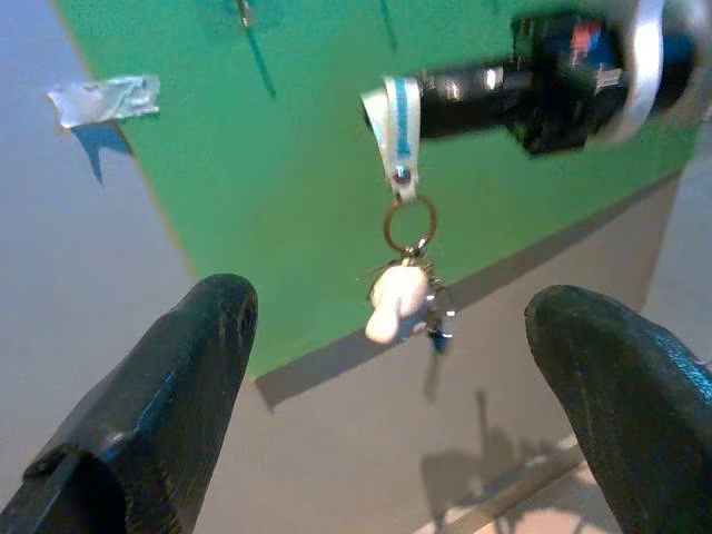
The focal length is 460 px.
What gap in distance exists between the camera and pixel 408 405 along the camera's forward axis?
574mm

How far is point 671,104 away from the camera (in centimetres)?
19.5

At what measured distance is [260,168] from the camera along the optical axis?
1.102ft

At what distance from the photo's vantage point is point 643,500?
0.224 feet

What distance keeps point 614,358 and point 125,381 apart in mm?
76

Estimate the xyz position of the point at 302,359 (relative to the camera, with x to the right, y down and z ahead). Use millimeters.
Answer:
(-57, 91, 454)

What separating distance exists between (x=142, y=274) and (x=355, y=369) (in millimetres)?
245

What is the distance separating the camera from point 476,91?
0.192 m

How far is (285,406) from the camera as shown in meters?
0.475

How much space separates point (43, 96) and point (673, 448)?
13.06 inches

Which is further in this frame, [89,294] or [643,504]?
[89,294]

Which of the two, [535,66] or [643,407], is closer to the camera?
[643,407]

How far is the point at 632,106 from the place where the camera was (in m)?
0.182

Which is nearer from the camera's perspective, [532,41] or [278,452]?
[532,41]

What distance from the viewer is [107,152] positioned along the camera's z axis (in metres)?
0.294

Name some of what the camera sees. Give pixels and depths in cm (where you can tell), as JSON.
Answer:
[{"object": "metal ring", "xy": [408, 226]}, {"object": "white strap", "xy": [395, 116], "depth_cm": 18.4}]

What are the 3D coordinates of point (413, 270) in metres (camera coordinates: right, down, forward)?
(0.025, 0.001, 0.210)

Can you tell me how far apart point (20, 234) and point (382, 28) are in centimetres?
28.7
